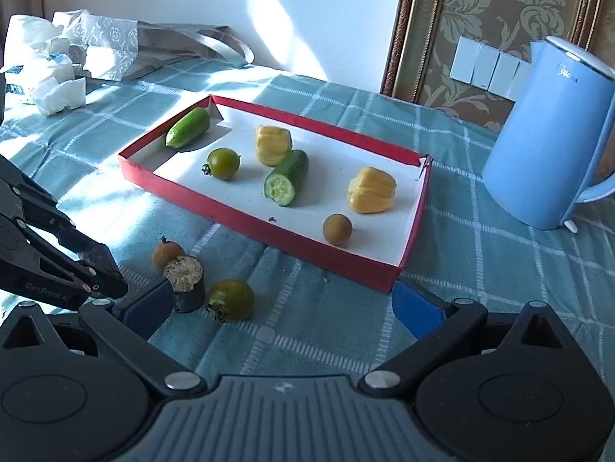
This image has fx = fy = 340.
Would turning the camera left swing it away from or toward the blue kettle?
Answer:
away from
If the arm must approach the green tomato @ <224, 163> from the side without crossing over the blue kettle in the image, should it come from the left or right?
Answer:
left
